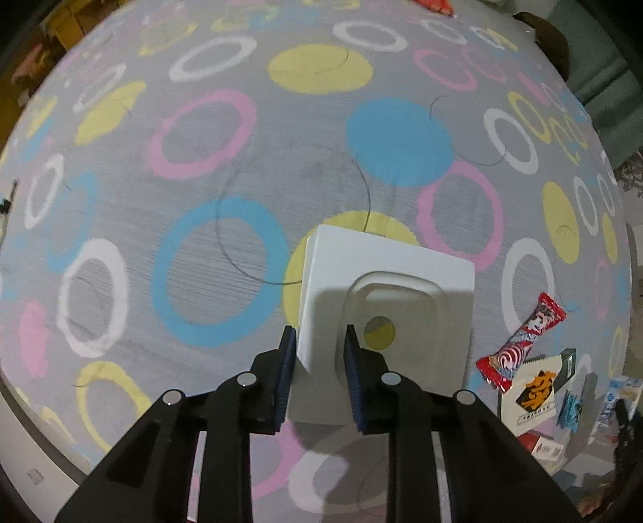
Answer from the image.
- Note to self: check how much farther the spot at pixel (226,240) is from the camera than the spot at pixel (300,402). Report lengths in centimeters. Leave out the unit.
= 7.1
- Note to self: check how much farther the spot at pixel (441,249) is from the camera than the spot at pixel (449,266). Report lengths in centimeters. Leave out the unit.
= 6.5
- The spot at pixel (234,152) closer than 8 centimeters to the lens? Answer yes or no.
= No
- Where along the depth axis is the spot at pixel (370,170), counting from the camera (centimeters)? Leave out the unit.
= 19.1
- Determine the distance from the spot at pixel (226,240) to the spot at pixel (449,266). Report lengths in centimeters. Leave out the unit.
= 15.0
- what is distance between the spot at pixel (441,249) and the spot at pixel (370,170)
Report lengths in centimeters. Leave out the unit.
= 8.8
